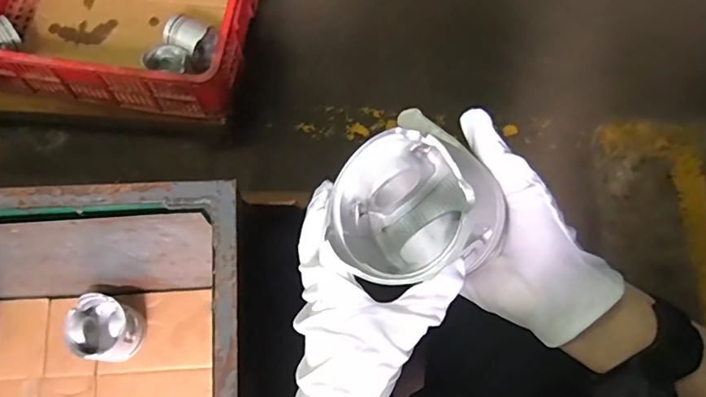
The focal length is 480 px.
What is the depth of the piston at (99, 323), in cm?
73.7
